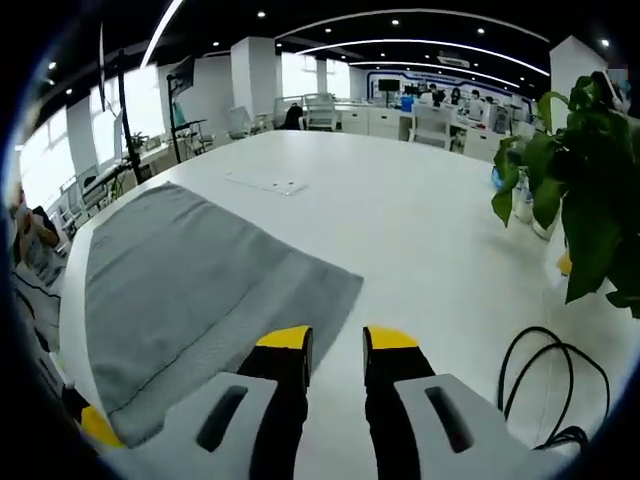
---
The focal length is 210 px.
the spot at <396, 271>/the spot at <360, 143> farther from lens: the spot at <360, 143>
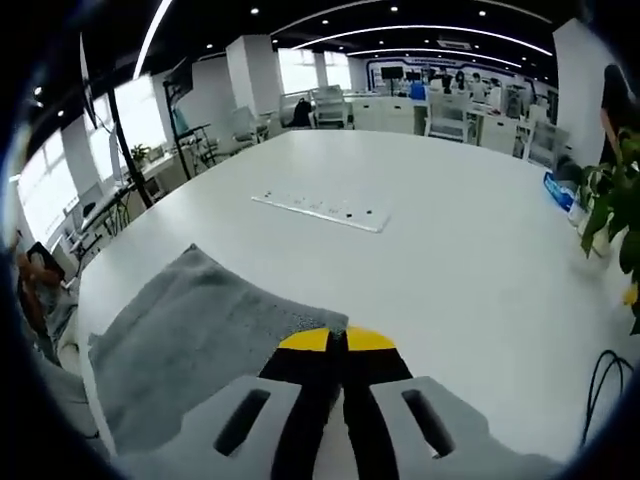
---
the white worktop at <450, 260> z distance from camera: 9.6 inches
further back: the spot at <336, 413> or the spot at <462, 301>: the spot at <462, 301>
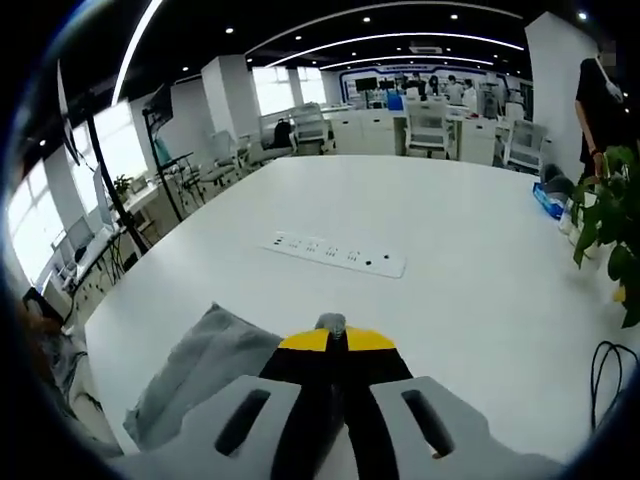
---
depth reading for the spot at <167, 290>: 14.6 inches
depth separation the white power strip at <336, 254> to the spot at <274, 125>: 85.9 inches
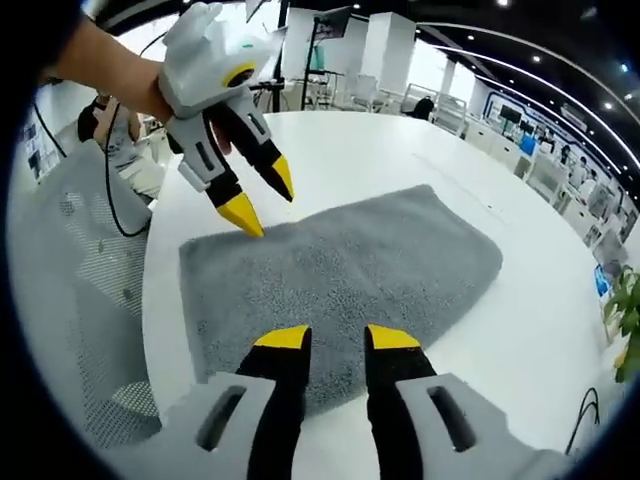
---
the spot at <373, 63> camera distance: 127.9 inches
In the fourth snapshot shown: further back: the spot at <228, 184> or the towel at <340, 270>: the towel at <340, 270>
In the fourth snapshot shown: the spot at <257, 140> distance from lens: 7.5 inches
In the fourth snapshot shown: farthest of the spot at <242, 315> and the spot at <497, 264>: the spot at <497, 264>
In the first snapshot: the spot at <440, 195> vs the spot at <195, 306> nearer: the spot at <195, 306>
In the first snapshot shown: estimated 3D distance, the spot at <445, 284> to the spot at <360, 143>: 25.7 inches
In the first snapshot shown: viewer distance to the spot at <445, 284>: 8.3 inches
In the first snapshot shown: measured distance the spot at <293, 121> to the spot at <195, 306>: 111.2 inches
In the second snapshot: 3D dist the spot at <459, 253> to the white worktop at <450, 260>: 0.8 inches
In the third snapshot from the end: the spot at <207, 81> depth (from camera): 125.3 inches
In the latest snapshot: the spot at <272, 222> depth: 9.9 inches
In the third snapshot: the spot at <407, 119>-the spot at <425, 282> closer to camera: the spot at <425, 282>
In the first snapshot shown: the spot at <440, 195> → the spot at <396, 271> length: 9.6 inches
